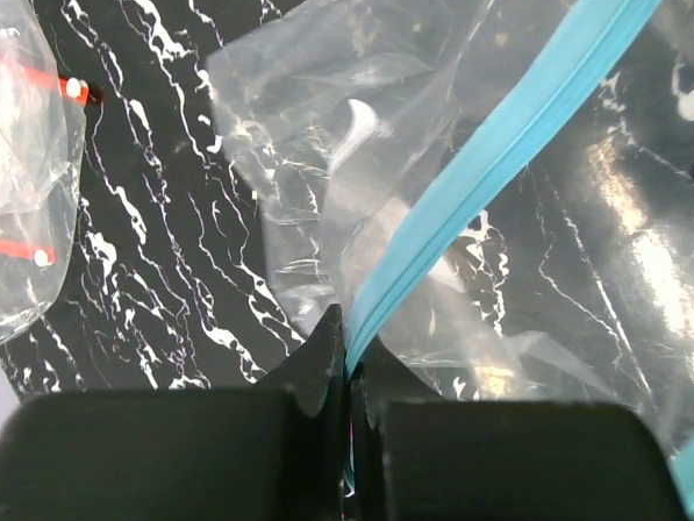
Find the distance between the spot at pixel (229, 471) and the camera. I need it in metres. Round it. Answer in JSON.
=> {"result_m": 0.03}
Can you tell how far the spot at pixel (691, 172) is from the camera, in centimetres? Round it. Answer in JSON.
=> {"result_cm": 22}
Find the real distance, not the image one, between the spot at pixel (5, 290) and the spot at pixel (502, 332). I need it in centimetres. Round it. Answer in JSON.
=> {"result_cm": 47}
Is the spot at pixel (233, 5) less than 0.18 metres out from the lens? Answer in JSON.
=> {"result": false}
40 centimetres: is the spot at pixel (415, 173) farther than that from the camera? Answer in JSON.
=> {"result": false}
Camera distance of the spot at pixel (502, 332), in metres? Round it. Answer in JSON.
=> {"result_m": 0.28}
